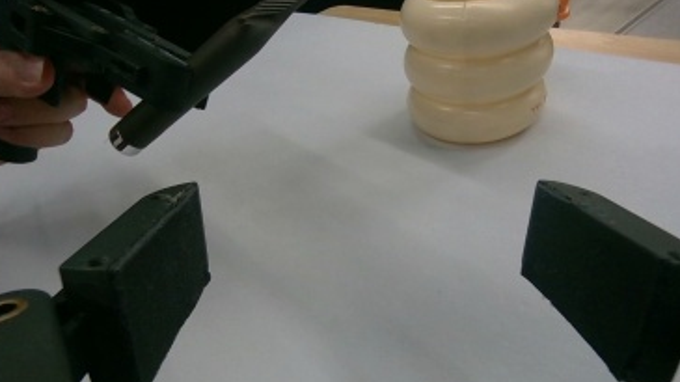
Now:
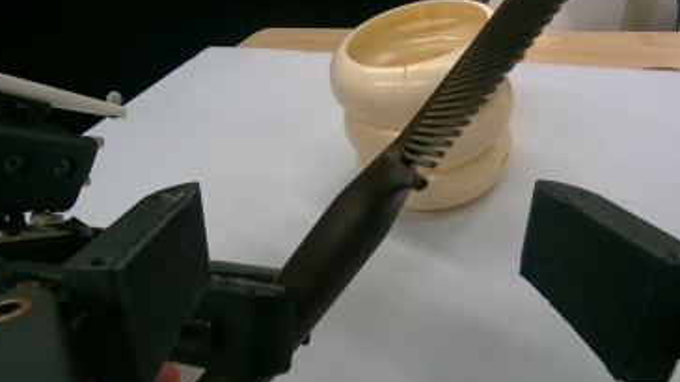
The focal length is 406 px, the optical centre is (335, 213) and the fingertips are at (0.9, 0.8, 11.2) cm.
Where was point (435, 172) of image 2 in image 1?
[471, 106]
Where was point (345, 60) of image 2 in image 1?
out of view
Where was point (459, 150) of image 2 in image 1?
[495, 86]
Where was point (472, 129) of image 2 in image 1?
[510, 69]
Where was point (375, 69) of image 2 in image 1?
[439, 5]
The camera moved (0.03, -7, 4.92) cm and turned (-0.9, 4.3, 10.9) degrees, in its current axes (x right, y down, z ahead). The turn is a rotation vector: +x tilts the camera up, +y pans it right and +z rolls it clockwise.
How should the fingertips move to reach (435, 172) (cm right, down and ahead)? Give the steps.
Match in image 1: (471, 106)
Lens distortion: small
With the camera's turn undone = (471, 106) rotated by (0.9, -4.3, -10.9) degrees = (416, 81)
Parallax in y = 81 - 172 = -91 px
Pixels from centre = 81 - 213 = -132 px
Depth = (focal length · move down - pixels from centre · move ahead) / parallax = (406 · (-7) - (-132) · 4.92) / (-91) = (-2842 - (-649.44)) / (-91) = -2192.56 / (-91) = 24.1 cm
Right of the camera = (x - centre x) · depth / focal length = (435 - 335) · 24.1 / 406 = 5.9 cm
Down from the camera = (y - centre y) · depth / focal length = (172 - 213) · 24.1 / 406 = -2.4 cm
From the fingertips = (right, down, depth) - fingertips = (5.9, -2.4, 24.1) - (0.9, 0.8, 11.2) = (5.0, -3.2, 12.9) cm
Between the fingers? no
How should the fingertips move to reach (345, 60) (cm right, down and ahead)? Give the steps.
Match in image 1: out of view, so can't triangulate
Estimated depth ≈ 21.9 cm
Right of the camera = (x - centre x) · depth / focal length = (345 - 335) · 21.9 / 406 = 0.5 cm
Down from the camera = (y - centre y) · depth / focal length = (60 - 213) · 21.9 / 406 = -8.3 cm
From the fingertips = (right, down, depth) - fingertips = (0.5, -8.3, 21.9) - (0.9, 0.8, 11.2) = (-0.4, -9.1, 10.7) cm
Between the fingers? no
